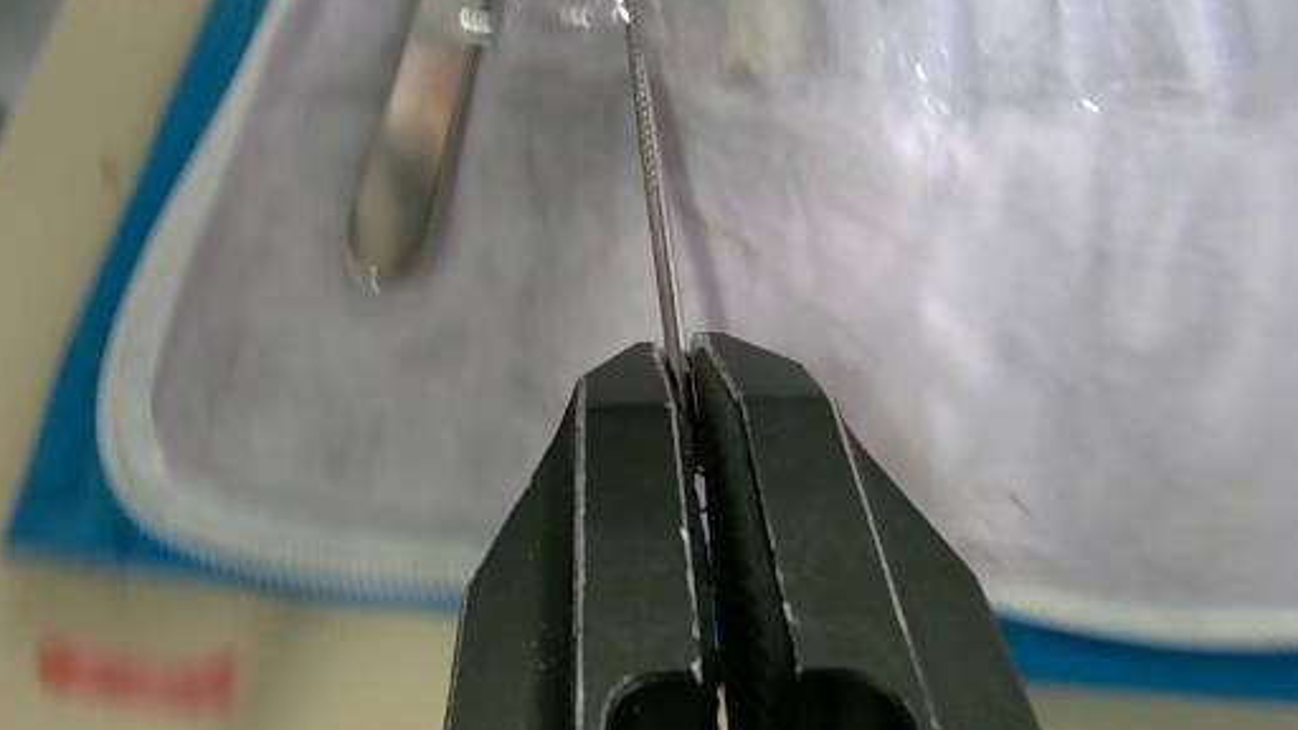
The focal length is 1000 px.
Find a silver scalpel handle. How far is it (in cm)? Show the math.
Location: (411, 153)
Endpoints: (401, 52), (471, 74)
Apparent size = √((471 − 401)² + (74 − 52)²) = 73 px
Actual size ≈ 1.0 cm
Distance from the camera = focal length × actual size ÷ apparent size = 1000 × 1.0 ÷ 73 = 13.7 cm
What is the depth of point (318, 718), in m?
0.108
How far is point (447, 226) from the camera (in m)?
0.128
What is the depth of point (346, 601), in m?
0.112
